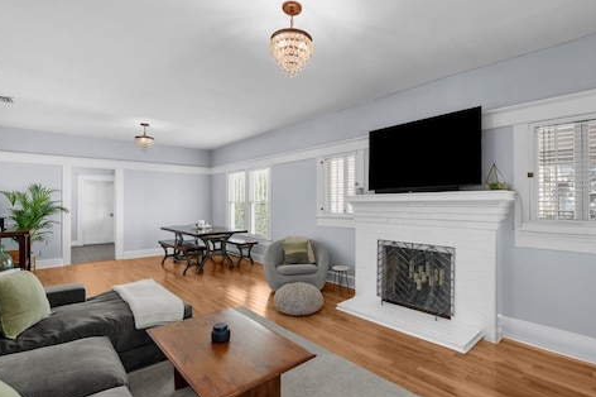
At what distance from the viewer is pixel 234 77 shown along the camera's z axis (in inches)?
155

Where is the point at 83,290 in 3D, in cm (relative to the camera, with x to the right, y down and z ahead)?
(-188, 82, 290)

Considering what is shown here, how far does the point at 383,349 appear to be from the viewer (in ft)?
9.02

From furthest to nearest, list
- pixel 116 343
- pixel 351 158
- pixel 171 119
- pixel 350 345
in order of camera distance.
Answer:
pixel 171 119 > pixel 351 158 > pixel 350 345 > pixel 116 343

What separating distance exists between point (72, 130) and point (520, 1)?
7.42 m

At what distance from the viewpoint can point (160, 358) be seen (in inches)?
99.6

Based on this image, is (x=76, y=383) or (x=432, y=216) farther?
(x=432, y=216)

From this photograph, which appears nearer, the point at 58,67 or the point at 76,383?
the point at 76,383

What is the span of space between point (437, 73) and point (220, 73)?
2.43m

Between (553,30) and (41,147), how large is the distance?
8.27 meters

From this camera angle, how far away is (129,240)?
25.0 feet

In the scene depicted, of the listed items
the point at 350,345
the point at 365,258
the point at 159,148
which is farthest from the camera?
the point at 159,148

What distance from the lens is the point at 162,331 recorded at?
7.24 feet

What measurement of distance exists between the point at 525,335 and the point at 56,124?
7.81m

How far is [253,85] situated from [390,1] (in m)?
2.11

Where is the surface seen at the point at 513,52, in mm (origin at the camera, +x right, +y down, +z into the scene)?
(2051, -1371, 3074)

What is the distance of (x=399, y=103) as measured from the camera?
13.6 ft

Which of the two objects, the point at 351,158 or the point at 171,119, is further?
the point at 171,119

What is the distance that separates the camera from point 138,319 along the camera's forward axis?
7.91ft

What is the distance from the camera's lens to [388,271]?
3879 mm

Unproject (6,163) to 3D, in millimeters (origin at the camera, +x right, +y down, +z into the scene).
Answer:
(-5451, -615, 6474)

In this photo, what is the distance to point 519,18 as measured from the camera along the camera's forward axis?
8.43 ft

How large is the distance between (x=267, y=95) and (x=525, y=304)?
3870 millimetres
